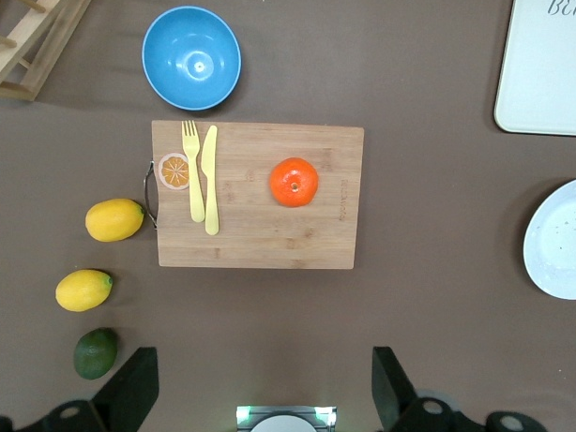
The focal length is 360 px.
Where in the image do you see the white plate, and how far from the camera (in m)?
(559,241), 0.645 m

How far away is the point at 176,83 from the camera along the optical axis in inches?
21.08

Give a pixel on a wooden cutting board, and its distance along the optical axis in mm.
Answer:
(267, 243), 607 mm

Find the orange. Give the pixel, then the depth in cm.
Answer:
(295,182), 53.3 cm

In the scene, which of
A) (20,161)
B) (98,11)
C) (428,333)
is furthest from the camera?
(428,333)

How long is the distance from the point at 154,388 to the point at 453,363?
69.1 centimetres

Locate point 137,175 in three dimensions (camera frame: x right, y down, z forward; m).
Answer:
(-0.242, -0.065, 0.584)

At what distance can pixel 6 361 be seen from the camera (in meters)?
0.644

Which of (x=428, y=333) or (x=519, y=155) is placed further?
(x=428, y=333)

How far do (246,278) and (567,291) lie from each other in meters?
0.582

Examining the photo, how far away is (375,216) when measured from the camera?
2.033 ft

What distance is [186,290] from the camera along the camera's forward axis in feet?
2.065

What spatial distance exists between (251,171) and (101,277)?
297mm

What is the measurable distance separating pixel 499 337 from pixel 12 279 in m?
0.881

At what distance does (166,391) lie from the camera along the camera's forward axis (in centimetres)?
67.3

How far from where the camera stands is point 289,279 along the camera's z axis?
0.635 metres

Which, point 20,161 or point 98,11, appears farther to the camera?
point 20,161

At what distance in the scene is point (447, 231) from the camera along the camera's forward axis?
63.3 cm

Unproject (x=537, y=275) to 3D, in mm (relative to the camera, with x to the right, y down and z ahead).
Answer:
(444, 107, 640)

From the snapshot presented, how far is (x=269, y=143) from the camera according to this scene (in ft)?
1.874
